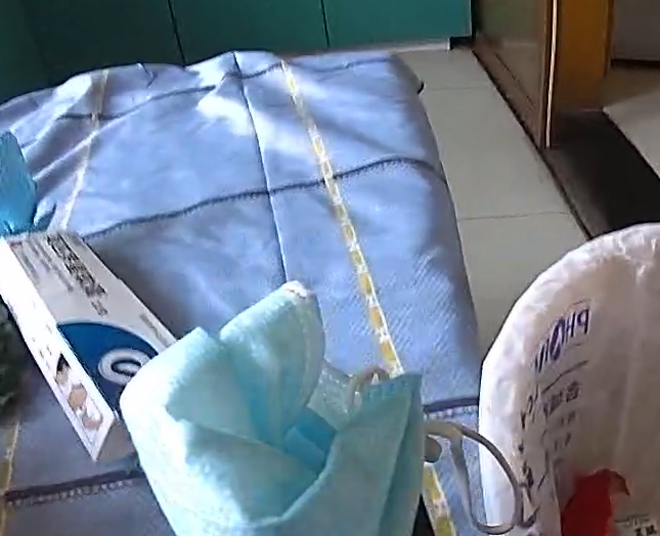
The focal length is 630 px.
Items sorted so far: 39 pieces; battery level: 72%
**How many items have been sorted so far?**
39 pieces

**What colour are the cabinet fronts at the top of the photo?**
Dark green

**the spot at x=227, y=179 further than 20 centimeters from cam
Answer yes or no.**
yes

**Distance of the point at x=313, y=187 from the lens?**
By my estimate, the point at x=313, y=187 is 33.7 centimeters from the camera.

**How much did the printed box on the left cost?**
Can't tell from the photo

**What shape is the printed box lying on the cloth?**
It is a rectangular box.

